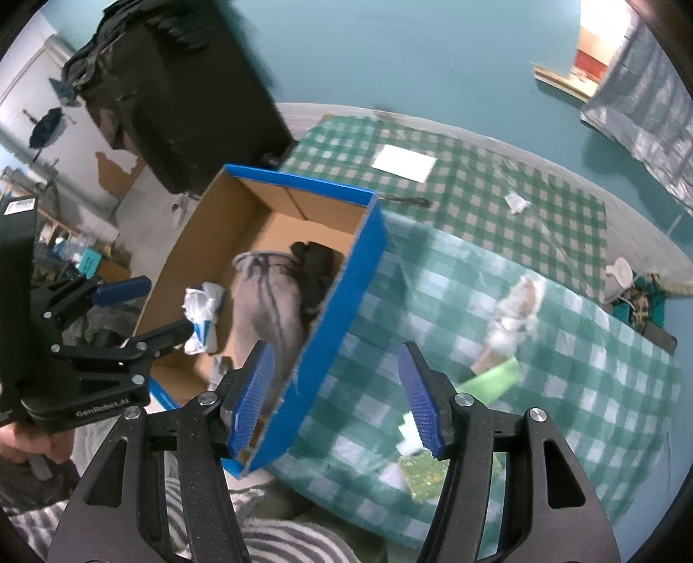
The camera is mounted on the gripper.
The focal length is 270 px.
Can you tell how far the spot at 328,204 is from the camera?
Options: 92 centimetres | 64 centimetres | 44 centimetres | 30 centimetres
30 centimetres
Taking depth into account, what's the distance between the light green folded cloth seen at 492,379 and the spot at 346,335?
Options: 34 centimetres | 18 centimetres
18 centimetres
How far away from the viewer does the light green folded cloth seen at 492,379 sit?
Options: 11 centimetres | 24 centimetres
24 centimetres
